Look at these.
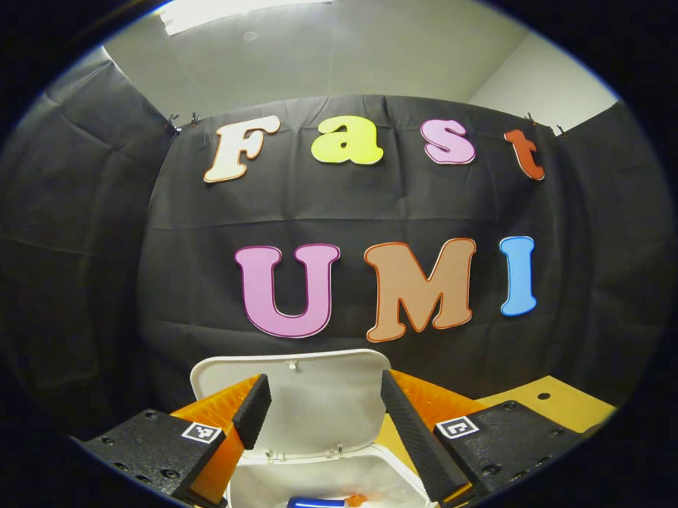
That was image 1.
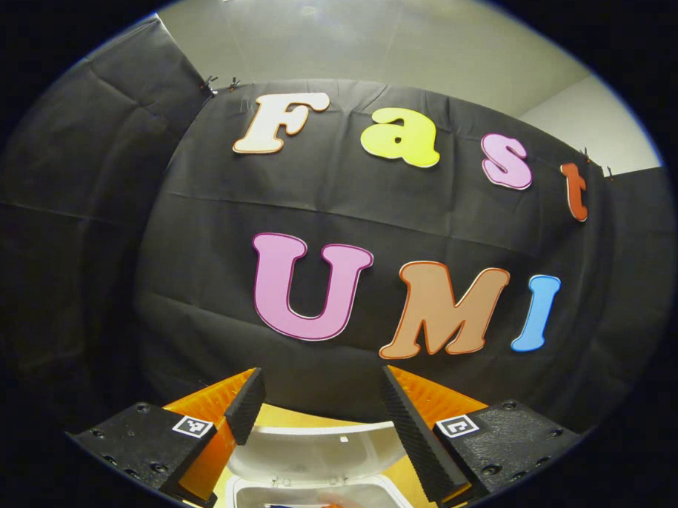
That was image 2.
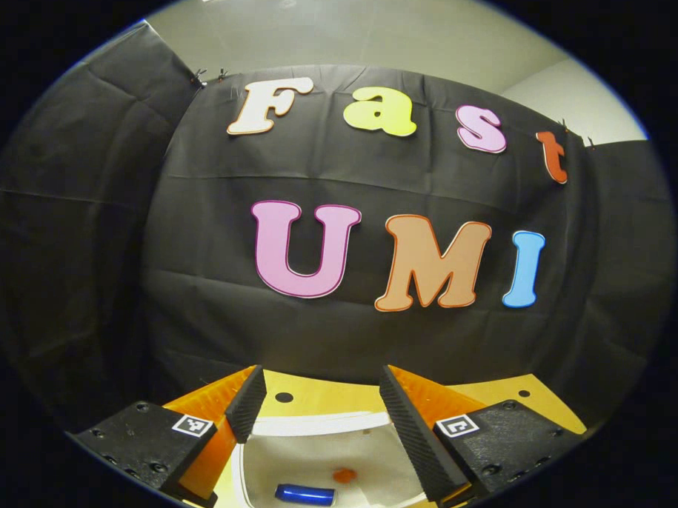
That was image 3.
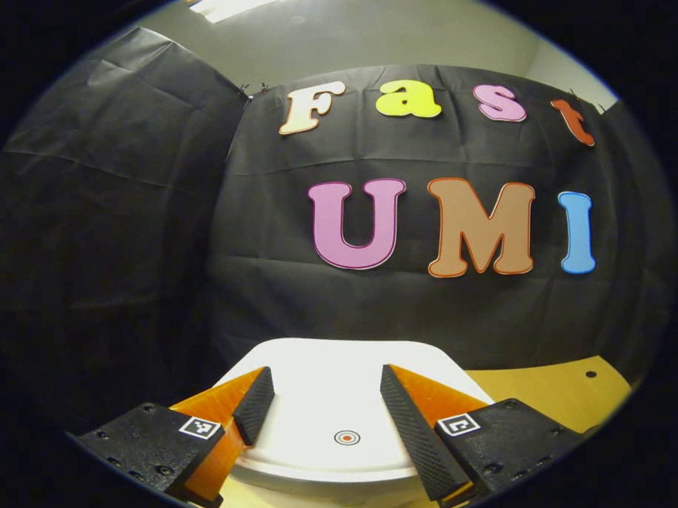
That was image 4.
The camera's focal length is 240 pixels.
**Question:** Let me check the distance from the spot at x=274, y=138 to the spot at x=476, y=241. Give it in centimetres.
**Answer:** 79.3 cm.

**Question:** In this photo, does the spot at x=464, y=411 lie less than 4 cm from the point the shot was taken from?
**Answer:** No.

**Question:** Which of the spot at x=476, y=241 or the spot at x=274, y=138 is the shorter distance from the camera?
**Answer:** The spot at x=476, y=241.

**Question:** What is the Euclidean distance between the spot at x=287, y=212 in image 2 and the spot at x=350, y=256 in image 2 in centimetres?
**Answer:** 19.8 cm.

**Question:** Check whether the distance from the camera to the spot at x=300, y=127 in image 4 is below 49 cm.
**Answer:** No.

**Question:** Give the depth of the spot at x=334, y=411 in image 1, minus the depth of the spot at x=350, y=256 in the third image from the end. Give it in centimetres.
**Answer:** -36.7 cm.

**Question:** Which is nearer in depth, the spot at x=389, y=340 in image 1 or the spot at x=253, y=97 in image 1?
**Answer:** The spot at x=389, y=340 in image 1.

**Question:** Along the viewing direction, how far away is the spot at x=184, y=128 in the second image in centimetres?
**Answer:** 56.7 cm.

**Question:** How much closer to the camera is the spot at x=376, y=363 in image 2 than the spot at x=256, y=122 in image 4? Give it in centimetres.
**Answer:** 26.9 cm.

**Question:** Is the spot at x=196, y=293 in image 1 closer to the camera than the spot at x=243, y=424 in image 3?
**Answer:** No.

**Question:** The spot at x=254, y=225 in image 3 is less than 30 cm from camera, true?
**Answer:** No.

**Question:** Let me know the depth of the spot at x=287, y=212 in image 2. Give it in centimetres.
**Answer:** 55.4 cm.

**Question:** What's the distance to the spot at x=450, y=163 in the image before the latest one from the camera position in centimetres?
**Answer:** 57.2 cm.

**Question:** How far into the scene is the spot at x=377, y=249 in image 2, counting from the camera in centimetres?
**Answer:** 53.6 cm.

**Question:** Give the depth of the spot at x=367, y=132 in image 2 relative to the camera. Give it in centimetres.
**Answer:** 56.7 cm.

